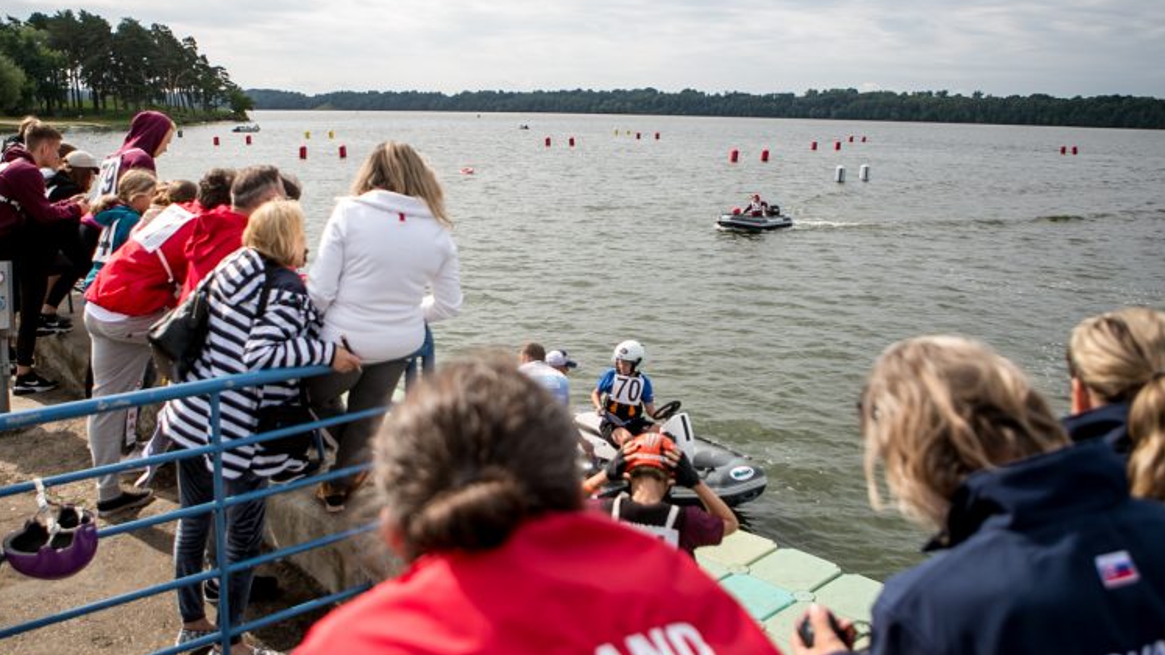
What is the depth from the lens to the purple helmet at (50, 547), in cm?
302.0
